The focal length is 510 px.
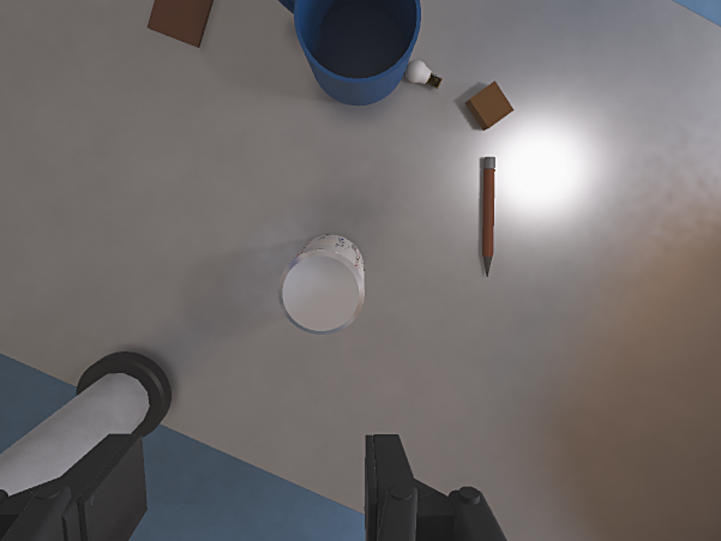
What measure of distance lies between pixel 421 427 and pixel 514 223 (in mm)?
230

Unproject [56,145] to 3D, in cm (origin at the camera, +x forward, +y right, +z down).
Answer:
(48.3, -28.9, -11.9)

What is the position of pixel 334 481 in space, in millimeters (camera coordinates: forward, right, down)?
(542, -28, 225)

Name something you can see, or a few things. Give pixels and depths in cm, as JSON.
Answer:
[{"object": "bulb", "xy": [421, 73], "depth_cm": 45.4}, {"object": "can", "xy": [323, 286], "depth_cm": 38.1}, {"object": "block", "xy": [490, 106], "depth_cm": 45.5}, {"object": "mug", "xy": [354, 34], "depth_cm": 46.2}, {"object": "pen", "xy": [488, 211], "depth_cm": 48.2}, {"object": "tile", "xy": [181, 11], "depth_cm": 45.8}]

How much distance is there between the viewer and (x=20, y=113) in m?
0.478

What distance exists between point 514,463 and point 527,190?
11.26 inches

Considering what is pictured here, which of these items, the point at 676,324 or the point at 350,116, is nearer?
the point at 350,116

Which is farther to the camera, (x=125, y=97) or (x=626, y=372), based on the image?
(x=626, y=372)

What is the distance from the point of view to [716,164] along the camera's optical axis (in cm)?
48.5

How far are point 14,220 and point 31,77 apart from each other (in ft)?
0.448

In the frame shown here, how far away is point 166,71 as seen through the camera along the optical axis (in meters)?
0.472

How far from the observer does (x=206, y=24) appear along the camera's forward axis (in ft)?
1.524

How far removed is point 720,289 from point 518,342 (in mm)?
204

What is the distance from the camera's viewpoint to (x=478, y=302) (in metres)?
0.508

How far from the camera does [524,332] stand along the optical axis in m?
0.513

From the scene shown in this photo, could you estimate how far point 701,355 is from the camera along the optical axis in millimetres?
517

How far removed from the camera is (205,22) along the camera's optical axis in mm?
461
